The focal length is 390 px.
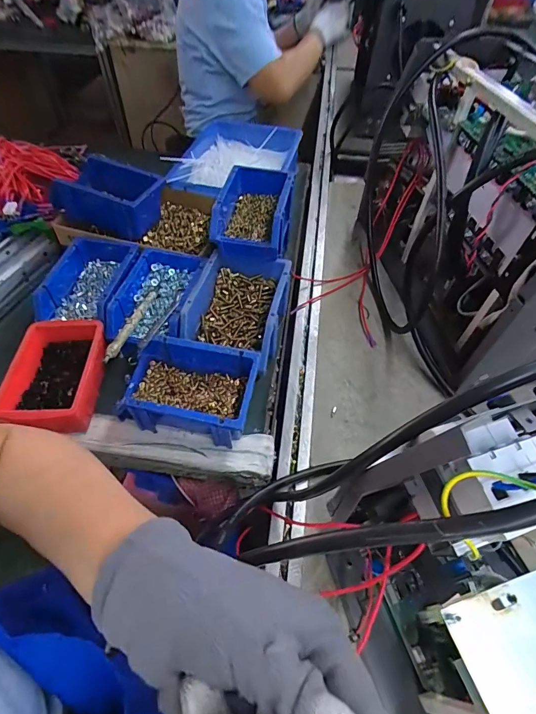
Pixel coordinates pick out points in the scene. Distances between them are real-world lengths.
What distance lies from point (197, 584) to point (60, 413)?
1.072ft

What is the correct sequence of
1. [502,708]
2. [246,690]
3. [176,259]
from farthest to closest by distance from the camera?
[176,259] → [502,708] → [246,690]

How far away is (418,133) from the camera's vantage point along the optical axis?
25.31 inches

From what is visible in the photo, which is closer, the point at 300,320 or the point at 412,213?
the point at 300,320

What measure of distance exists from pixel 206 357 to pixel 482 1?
1.60m

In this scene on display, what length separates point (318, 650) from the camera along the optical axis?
0.527 ft

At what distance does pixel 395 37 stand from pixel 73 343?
927mm

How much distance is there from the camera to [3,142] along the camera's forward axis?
714mm

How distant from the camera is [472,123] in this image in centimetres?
53.7

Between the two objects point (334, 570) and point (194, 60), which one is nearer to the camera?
point (334, 570)

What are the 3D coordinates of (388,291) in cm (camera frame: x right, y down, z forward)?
(20.8, -11.3, 67.1)

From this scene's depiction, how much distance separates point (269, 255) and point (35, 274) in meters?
0.38

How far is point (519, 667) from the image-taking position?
0.19 meters

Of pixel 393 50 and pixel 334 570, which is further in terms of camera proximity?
pixel 393 50

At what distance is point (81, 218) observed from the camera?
2.216ft

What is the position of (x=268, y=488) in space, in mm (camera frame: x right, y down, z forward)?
(0, 153, 445)

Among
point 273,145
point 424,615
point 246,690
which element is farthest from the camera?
point 273,145

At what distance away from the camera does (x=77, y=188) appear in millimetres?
600

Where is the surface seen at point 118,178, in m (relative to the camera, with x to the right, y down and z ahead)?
(-0.255, -0.304, 0.660)

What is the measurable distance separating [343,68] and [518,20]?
1.23 m

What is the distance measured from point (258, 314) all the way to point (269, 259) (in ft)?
0.27

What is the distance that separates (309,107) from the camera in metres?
1.32

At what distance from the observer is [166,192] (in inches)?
26.57
